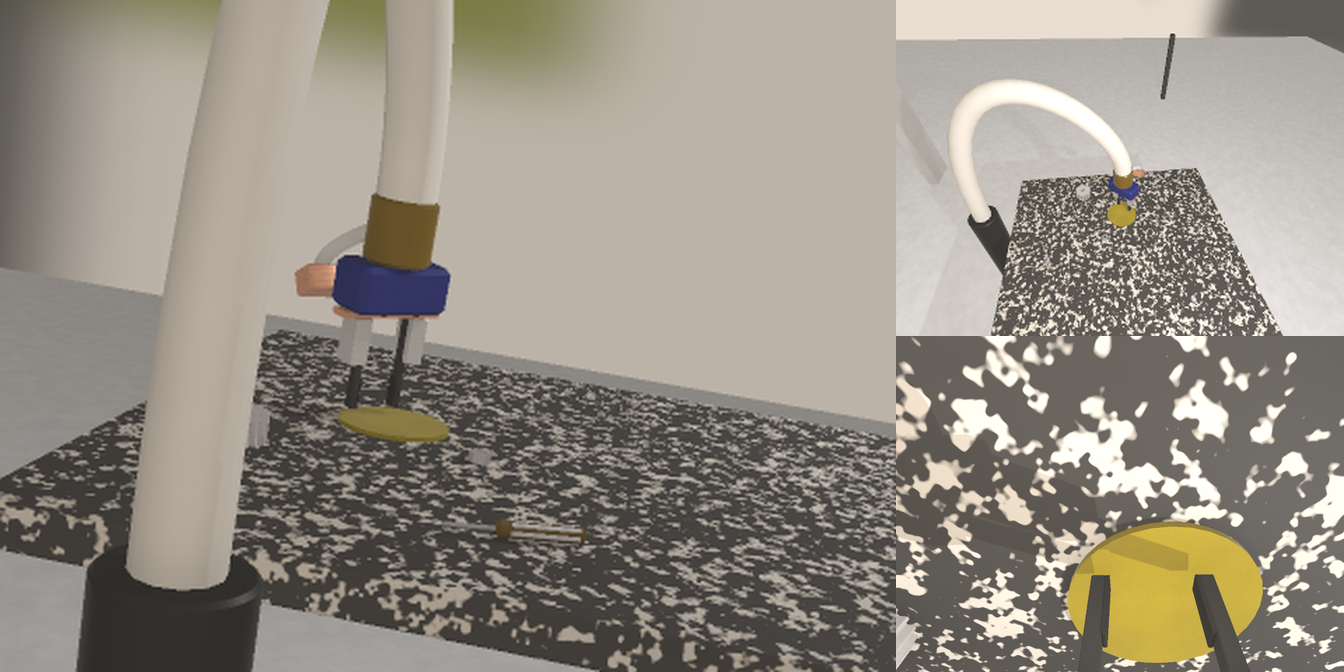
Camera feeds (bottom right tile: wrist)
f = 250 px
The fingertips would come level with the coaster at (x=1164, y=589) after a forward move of 0.007 meters.
